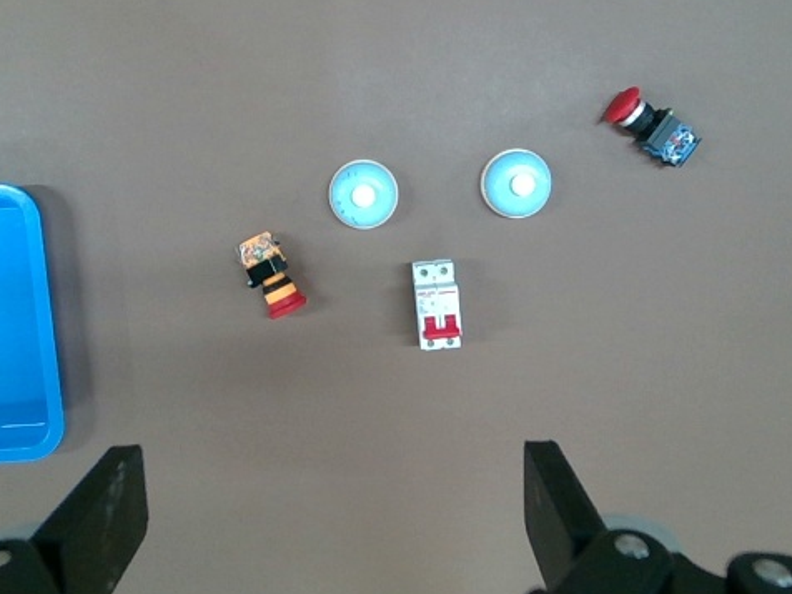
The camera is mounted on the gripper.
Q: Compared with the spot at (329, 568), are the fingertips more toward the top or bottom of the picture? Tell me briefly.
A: The fingertips are closer to the top edge than the spot at (329, 568).
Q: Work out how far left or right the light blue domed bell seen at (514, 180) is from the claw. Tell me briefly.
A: Maybe 5.4 inches to the right.
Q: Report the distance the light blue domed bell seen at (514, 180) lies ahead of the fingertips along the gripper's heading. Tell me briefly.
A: Roughly 16.2 inches ahead of the tips.
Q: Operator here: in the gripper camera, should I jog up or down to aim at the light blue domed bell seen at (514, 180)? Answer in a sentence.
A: Nudge it up.
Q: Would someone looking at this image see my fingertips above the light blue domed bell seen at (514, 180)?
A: No.
